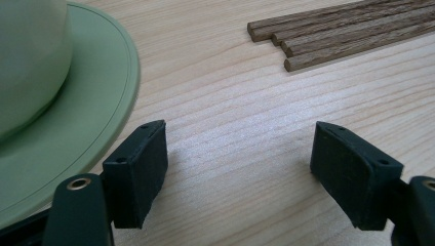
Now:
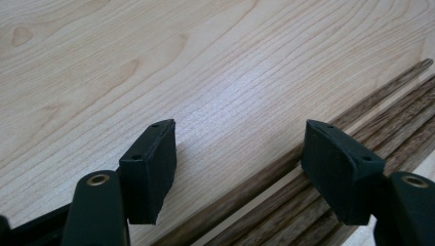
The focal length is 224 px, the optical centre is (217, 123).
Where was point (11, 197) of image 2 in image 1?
out of view
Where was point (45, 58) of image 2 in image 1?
out of view
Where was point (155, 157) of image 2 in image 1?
on the gripper
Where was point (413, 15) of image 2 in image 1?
out of view
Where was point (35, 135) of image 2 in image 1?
out of view
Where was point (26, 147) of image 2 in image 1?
out of view
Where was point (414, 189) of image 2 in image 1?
on the gripper
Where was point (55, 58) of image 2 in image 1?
out of view
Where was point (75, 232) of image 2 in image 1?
on the gripper
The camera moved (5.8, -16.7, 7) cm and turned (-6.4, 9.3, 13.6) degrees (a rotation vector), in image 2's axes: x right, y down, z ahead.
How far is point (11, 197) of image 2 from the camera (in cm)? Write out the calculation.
Same point in image 1: out of view, so can't triangulate
Estimated depth ≈ 9.8 cm
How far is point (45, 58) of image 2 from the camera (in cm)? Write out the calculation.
Same point in image 1: out of view, so can't triangulate
Estimated depth ≈ 12.8 cm
